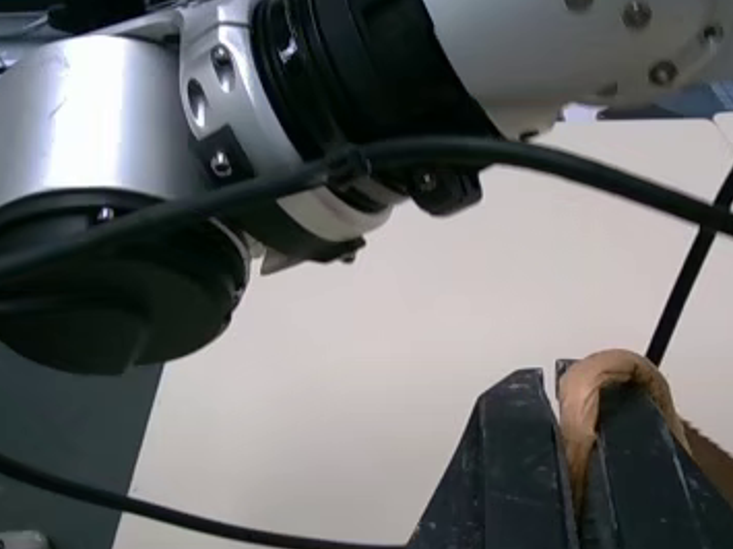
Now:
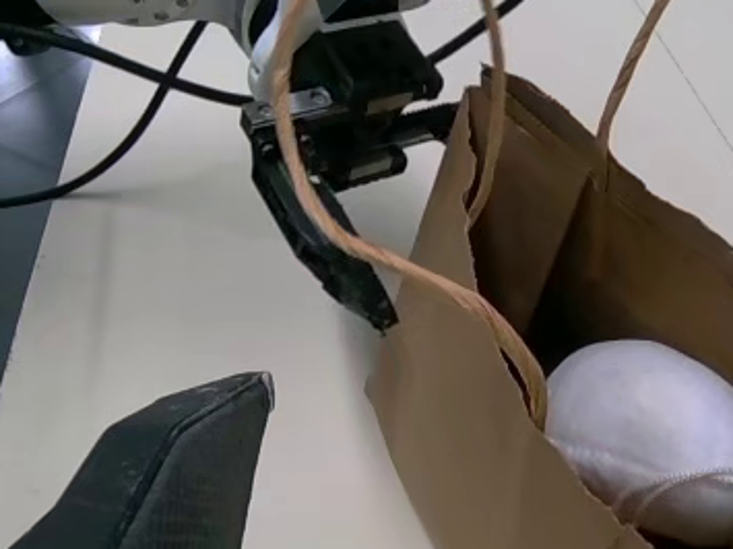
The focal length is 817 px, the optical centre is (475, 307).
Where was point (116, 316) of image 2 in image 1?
out of view
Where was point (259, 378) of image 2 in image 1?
on the gripper
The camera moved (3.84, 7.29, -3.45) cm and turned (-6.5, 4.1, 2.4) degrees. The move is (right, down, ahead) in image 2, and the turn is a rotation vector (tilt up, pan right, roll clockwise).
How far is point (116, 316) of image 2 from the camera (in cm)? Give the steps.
In image 1: out of view, so can't triangulate
Estimated depth ≈ 36.1 cm
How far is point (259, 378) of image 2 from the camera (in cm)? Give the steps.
In image 1: it moves with the camera, so can't triangulate
Estimated depth ≈ 9.9 cm
